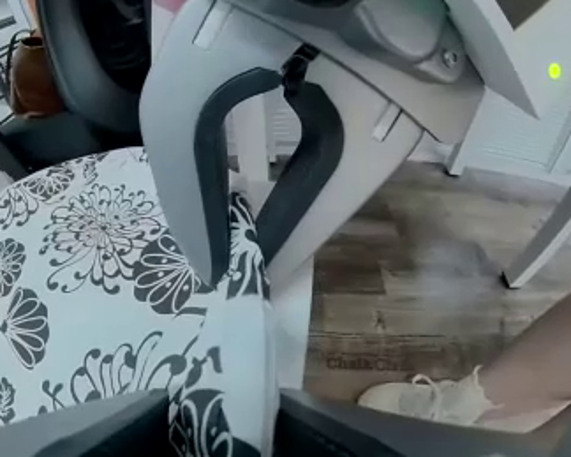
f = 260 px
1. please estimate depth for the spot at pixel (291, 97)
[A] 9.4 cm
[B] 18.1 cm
[A]
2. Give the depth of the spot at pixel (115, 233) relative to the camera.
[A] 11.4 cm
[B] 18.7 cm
[B]
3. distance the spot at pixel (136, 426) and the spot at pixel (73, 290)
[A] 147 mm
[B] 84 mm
[A]
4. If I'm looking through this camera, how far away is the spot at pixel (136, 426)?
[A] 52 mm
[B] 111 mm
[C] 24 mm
[A]
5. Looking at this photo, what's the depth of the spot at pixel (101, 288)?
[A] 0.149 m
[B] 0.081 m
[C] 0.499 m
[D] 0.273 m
[A]
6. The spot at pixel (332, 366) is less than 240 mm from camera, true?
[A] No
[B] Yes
[A]
